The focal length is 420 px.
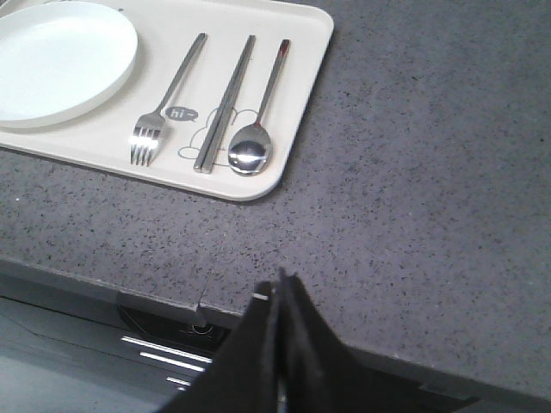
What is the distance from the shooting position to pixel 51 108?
1.304 ft

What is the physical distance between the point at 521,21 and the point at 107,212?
46.9cm

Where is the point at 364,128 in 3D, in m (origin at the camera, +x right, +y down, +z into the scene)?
(0.083, -0.062, 0.385)

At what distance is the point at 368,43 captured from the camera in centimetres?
45.2

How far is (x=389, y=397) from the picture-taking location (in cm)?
6.4

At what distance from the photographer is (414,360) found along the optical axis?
274mm

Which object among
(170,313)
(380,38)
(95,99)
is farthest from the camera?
(380,38)

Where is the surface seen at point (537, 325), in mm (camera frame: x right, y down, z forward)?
(176, 86, 284)

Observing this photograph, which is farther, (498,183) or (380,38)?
(380,38)

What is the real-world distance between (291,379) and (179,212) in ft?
0.886

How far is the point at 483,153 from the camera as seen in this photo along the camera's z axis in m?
0.365

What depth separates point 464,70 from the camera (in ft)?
1.390

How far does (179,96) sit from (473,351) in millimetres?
326

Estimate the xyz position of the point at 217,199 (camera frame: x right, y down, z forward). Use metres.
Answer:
(-0.046, 0.002, 0.349)

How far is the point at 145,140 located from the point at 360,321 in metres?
0.235

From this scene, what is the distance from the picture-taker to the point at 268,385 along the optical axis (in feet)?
0.224

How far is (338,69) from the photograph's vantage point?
16.97 inches

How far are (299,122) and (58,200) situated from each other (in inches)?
8.36

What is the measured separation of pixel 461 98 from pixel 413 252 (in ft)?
0.574

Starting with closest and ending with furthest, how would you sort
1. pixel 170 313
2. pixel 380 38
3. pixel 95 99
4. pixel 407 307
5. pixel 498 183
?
pixel 407 307 < pixel 170 313 < pixel 498 183 < pixel 95 99 < pixel 380 38

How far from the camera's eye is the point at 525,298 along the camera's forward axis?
0.966 ft

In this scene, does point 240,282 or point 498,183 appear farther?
point 498,183

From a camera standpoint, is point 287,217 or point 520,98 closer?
point 287,217
